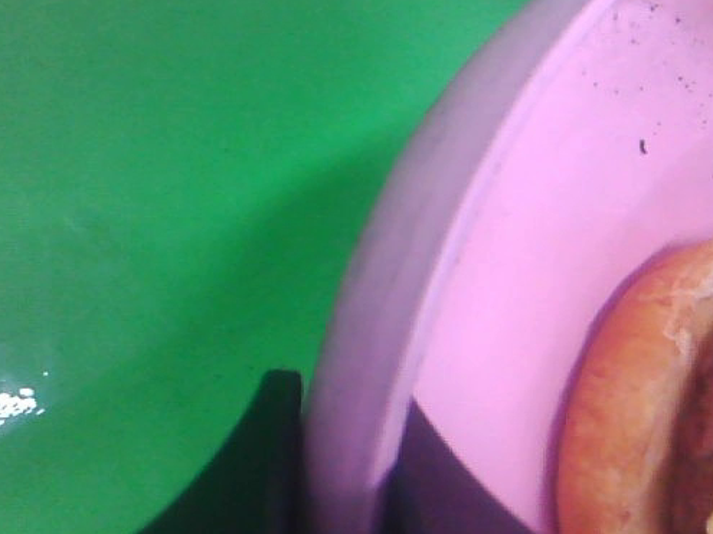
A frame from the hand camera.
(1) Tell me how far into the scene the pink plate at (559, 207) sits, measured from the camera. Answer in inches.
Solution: 6 in
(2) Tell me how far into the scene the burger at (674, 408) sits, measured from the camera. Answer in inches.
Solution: 6 in
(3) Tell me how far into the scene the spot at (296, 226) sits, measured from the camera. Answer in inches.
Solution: 12 in
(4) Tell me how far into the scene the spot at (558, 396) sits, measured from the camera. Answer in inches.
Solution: 6 in
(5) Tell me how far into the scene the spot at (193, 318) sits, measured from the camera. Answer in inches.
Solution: 11 in
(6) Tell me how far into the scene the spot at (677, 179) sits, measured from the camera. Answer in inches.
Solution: 7 in
